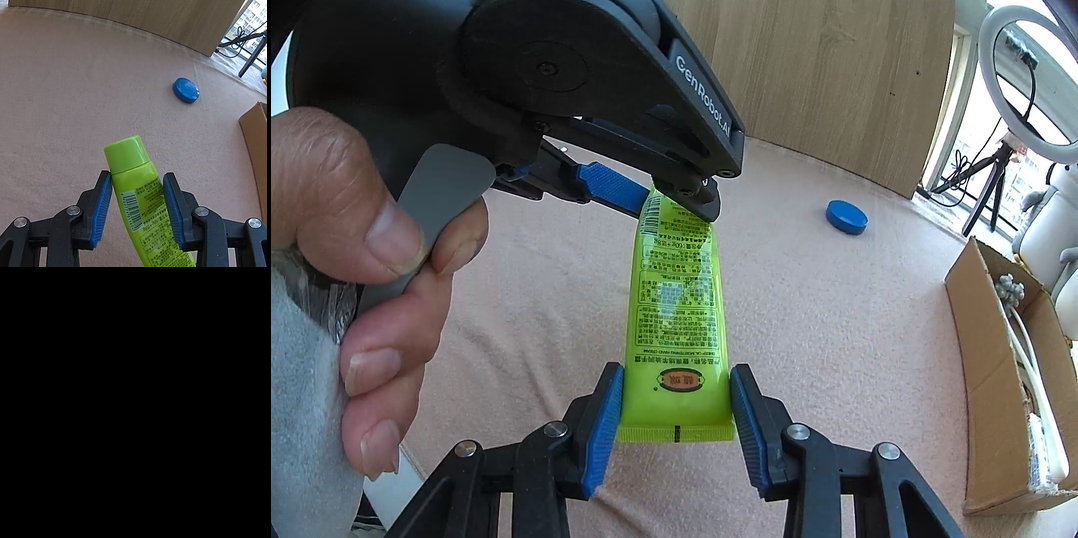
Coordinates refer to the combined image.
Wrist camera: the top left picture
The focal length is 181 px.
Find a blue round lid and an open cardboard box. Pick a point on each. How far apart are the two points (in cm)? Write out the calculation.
Blue round lid: pixel (186, 90), depth ≈ 29.8 cm
Open cardboard box: pixel (251, 140), depth ≈ 29.9 cm
Difference across the image ≈ 16.2 cm
Depth difference = 29.9 - 29.8 = 0.1 cm
Straight-line distance = √(difference across the image² + depth difference²) = √(16.2² + 0.1²) = 16.2 cm
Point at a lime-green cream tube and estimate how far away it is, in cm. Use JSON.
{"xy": [137, 193], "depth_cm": 10.8}
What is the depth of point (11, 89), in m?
0.198
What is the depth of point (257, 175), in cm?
27.2
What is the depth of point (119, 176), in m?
0.111
